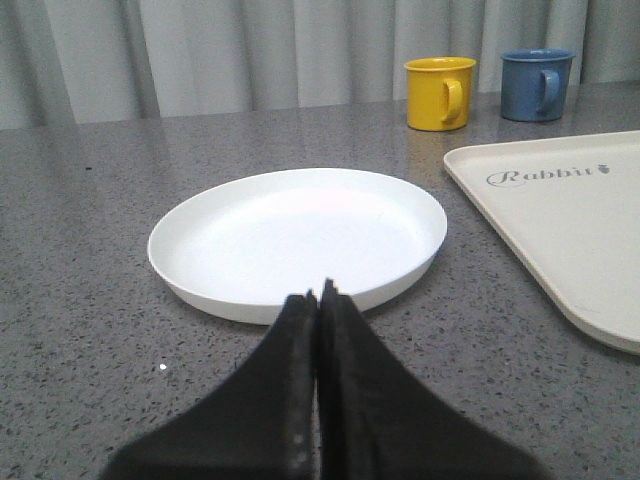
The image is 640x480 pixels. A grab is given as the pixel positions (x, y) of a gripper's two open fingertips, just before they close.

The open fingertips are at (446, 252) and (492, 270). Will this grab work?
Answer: No

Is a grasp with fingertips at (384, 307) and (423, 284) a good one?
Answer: No

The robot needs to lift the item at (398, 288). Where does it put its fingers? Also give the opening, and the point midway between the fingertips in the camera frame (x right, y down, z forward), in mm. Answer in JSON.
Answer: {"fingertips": [[374, 280], [434, 312]], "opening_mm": 40, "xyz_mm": [43, 40, 254]}

